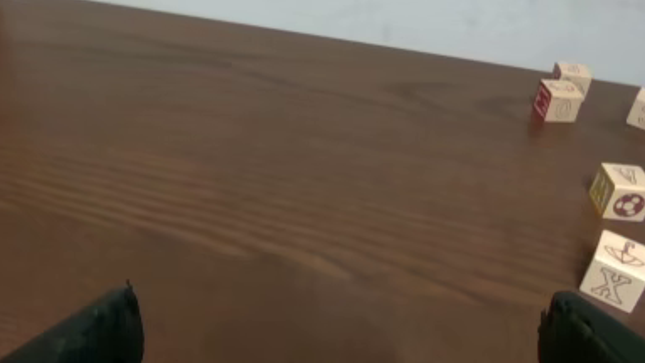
end effector approach distance the block seen at (620, 268): 16.9 cm
the block seen at (620, 268) sideways distance from gripper: right by 15.7 cm
